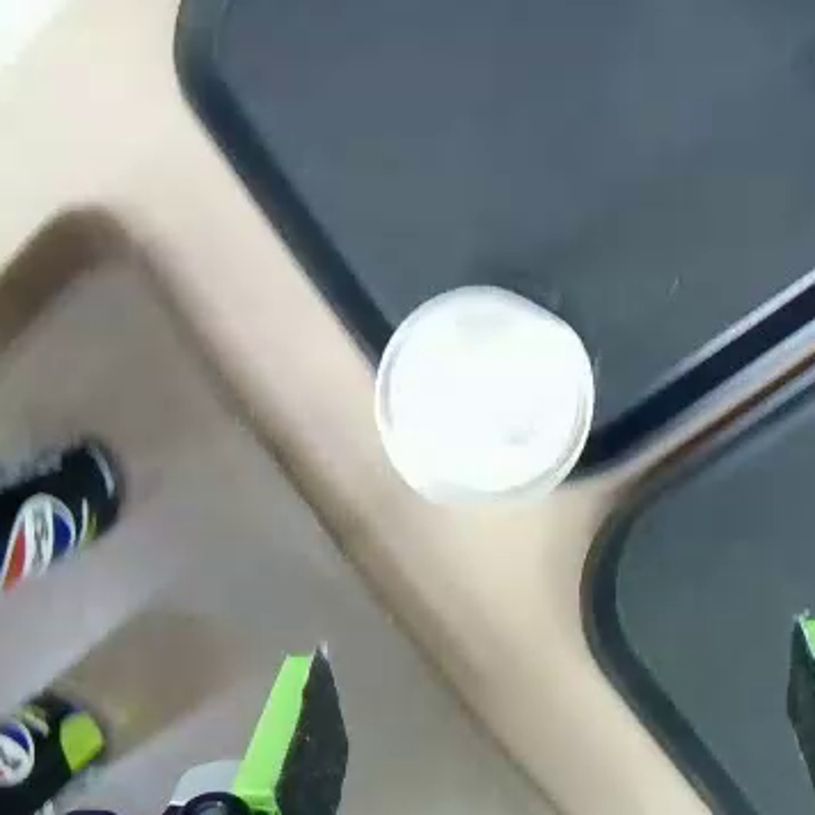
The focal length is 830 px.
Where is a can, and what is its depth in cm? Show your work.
Pixel: (486, 397)
Opposite edges: (376, 393), (594, 393)
Size in pixels = 594 - 376 = 218 px
True size ≈ 5.1 cm
Depth = focal length · true size / size in pixels = 830 · 5.1 / 218 = 19.4 cm
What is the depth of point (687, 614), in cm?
31.8
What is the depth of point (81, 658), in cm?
34.5
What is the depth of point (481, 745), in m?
0.33
